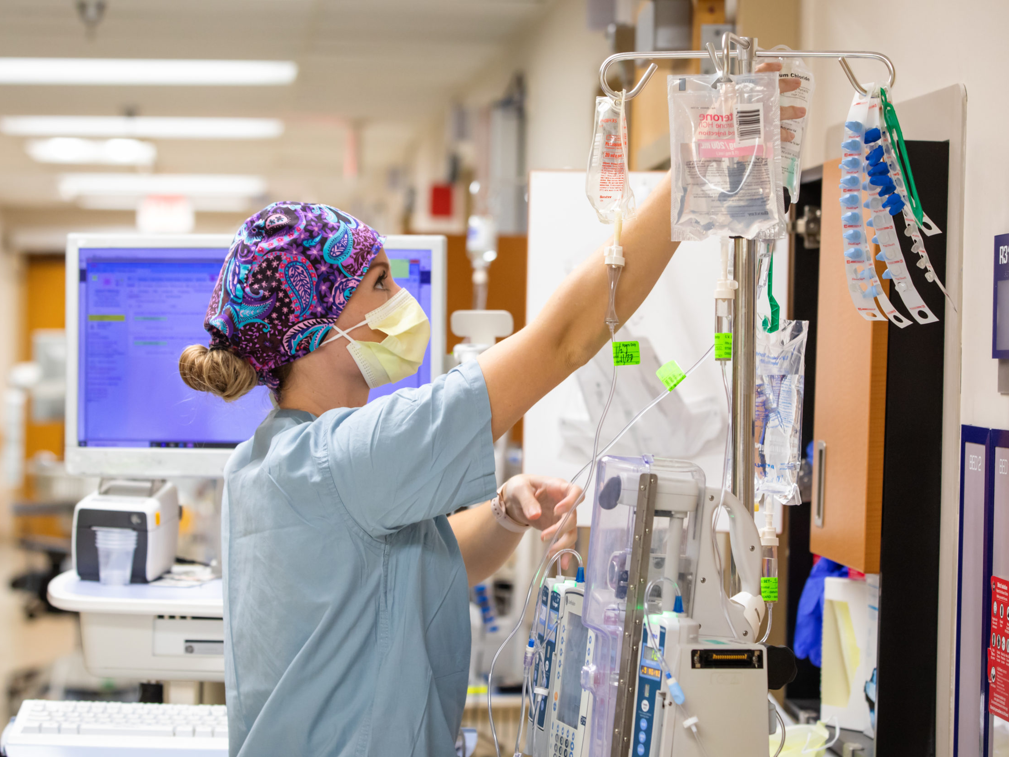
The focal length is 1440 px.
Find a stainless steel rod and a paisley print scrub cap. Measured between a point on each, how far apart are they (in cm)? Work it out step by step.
Stainless steel rod: pixel (759, 54), depth ≈ 162.9 cm
Paisley print scrub cap: pixel (288, 282), depth ≈ 164.6 cm
Gap in the image plane ≈ 59.1 cm
Depth gap = 164.6 − 162.9 = 1.7 cm
Total distance = √(gap in the image plane² + depth gap²) = √(59.1² + 1.7²) = 59.1 cm
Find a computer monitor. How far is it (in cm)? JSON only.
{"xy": [150, 339], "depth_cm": 227.6}
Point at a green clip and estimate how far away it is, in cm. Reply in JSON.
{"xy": [900, 154], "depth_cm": 163.1}
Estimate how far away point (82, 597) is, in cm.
211.5
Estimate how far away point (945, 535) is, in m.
1.937
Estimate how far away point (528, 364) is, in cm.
156.9
